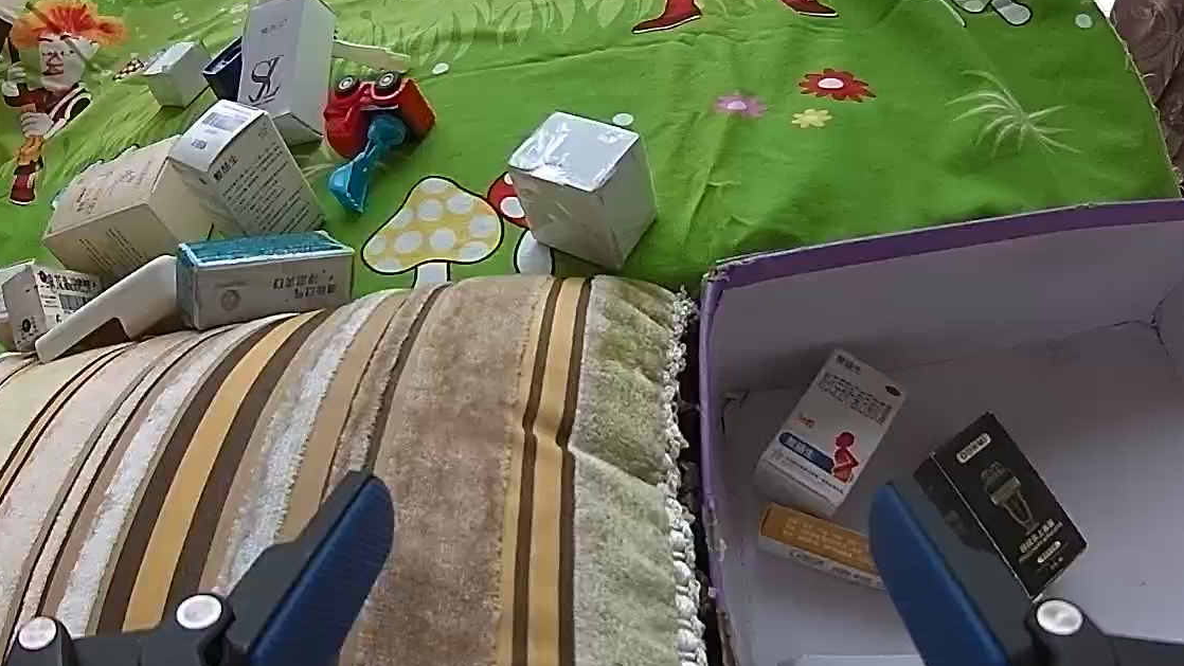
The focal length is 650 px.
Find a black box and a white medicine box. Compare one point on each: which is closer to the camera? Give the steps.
Black box: pixel (984, 486), depth ≈ 24.6 cm
White medicine box: pixel (578, 175), depth ≈ 22.0 cm
Comparison: 22.0 < 24.6
Answer: white medicine box
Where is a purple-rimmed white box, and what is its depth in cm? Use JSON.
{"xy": [1154, 352], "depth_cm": 30.1}
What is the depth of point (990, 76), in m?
0.270
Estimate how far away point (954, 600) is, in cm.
7.4
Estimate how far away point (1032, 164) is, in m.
0.252
